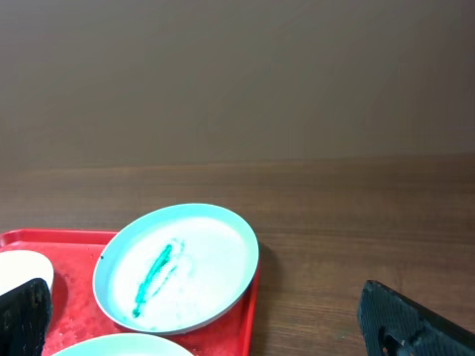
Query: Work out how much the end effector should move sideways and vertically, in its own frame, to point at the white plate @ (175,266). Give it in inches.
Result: 1.4 to the left and 6.8 down
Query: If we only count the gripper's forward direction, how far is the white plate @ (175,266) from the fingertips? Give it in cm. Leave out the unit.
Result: 21.7
